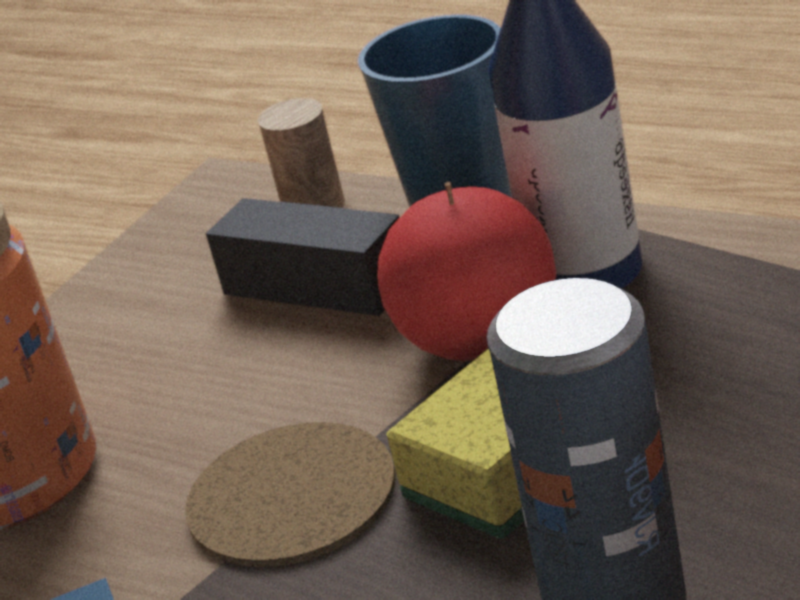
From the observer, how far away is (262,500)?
2.491ft

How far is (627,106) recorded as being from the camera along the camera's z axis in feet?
8.02

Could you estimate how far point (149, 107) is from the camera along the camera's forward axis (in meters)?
2.76

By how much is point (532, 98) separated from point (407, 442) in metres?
0.17

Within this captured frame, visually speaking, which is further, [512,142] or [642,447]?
[512,142]

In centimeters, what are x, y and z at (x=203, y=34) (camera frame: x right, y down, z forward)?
(-32.7, -44.1, 296.1)

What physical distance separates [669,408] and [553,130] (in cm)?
13.6

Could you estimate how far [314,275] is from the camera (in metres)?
0.88

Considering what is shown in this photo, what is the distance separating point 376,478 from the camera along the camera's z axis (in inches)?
29.78

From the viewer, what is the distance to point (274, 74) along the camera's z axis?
9.082 feet

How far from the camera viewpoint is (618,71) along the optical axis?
8.331 ft

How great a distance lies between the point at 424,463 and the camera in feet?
2.37

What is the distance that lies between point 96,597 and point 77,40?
2.48 m

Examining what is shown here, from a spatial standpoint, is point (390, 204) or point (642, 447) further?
point (390, 204)

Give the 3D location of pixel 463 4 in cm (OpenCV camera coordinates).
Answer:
(10.2, -47.3, 285.0)

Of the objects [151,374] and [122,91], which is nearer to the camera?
[151,374]

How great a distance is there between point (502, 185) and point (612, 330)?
320mm
